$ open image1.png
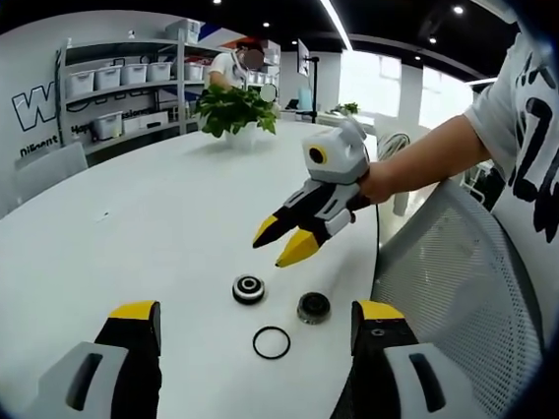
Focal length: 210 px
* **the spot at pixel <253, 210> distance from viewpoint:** 45.7 centimetres.
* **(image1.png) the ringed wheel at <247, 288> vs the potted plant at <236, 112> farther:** The potted plant.
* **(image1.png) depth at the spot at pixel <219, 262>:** 31.7 centimetres.
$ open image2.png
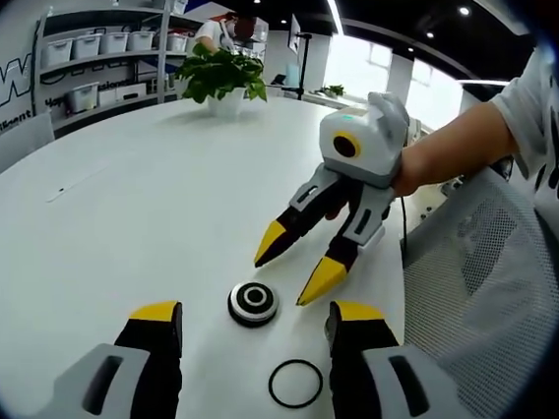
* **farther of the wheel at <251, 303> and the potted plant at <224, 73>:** The potted plant.
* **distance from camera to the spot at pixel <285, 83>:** 179.5 centimetres.
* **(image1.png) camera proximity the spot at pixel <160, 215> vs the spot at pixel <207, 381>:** The spot at pixel <207, 381>.
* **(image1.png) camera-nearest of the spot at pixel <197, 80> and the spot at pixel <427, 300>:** The spot at pixel <427, 300>.
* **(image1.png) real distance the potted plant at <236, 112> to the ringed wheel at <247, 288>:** 73.3 centimetres.
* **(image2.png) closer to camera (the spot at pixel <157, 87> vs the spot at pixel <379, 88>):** The spot at pixel <157, 87>.
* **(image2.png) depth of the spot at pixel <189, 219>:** 25.4 centimetres.
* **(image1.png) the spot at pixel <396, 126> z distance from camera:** 437.1 centimetres.
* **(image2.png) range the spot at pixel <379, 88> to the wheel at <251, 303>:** 560.5 centimetres.
